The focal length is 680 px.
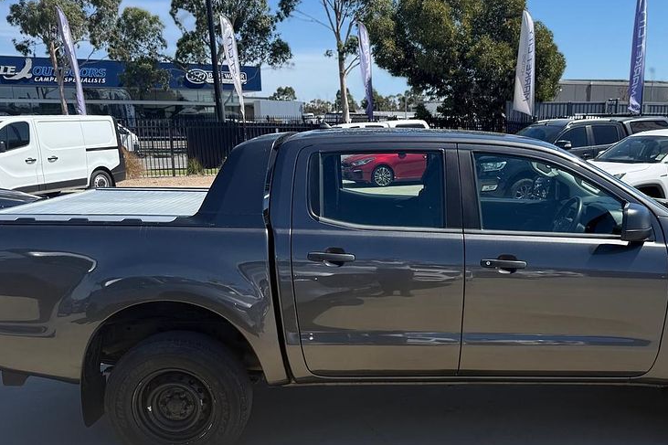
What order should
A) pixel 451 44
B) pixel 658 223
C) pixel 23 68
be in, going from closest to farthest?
1. pixel 658 223
2. pixel 451 44
3. pixel 23 68

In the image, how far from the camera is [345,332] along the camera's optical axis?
3588 millimetres

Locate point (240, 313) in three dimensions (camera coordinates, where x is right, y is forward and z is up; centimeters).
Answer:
(-48, 356, -48)

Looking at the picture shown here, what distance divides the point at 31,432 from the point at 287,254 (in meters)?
2.14

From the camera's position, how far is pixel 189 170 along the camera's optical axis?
72.9 ft

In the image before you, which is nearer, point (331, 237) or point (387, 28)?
point (331, 237)

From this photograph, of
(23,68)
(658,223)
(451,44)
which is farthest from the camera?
(23,68)

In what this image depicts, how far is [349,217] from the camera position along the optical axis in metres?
3.73

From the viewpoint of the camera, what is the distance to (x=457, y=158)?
3.72 m

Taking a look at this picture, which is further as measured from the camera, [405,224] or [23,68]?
[23,68]

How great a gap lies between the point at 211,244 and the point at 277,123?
24.6 meters

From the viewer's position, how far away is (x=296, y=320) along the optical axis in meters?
3.59

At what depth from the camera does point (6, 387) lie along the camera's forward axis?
17.0 ft

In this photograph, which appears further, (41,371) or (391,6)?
(391,6)

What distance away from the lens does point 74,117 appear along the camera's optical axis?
1459cm

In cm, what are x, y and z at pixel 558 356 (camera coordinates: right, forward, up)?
(122, 352, -73)

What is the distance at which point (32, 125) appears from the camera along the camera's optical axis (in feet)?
45.0

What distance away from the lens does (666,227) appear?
3491 mm

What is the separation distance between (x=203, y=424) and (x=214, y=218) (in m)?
1.12

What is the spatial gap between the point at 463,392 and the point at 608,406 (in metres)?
0.99

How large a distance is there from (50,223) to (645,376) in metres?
3.31

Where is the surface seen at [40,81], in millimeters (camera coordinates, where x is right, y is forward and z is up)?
(-20732, 52102, 9912)

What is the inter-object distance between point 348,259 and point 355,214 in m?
0.33
